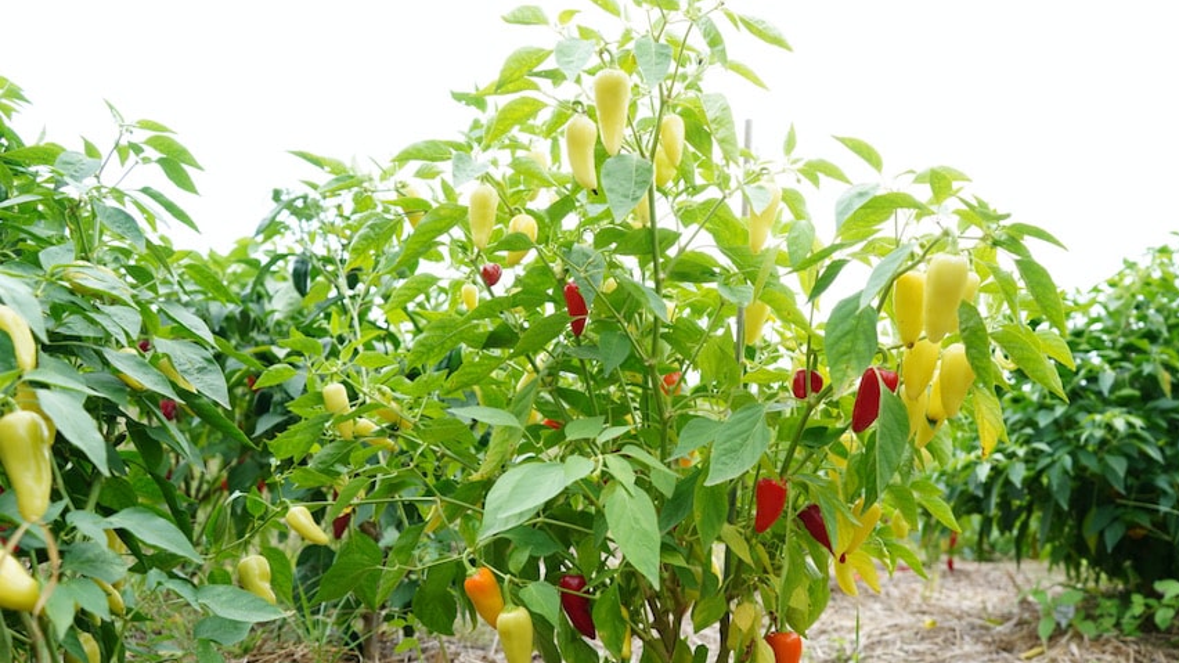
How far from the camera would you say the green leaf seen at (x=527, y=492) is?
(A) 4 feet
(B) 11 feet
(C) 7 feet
(A) 4 feet
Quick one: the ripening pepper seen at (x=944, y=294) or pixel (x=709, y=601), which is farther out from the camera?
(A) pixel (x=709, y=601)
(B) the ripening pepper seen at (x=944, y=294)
(A) pixel (x=709, y=601)
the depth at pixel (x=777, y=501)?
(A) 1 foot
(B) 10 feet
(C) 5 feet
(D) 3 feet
(C) 5 feet
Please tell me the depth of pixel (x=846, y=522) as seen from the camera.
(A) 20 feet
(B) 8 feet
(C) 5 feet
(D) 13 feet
(C) 5 feet
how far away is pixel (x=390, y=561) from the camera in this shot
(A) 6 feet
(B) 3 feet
(A) 6 feet
